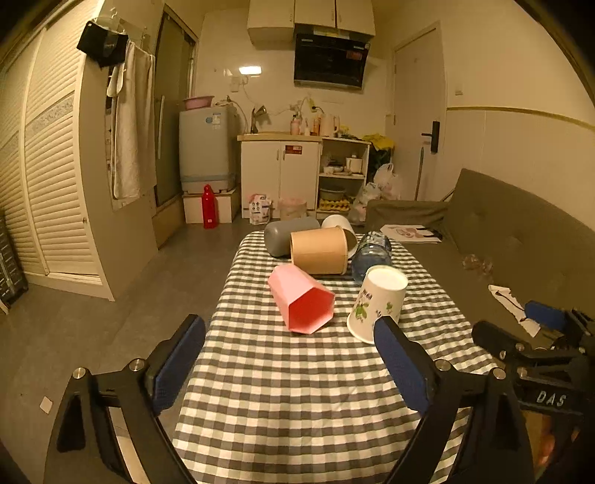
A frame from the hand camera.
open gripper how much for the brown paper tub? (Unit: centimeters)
9.1
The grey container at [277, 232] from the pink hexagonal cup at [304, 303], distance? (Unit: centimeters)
19.8
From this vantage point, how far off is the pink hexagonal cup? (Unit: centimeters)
26.0
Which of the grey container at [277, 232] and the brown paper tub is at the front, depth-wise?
brown paper tub
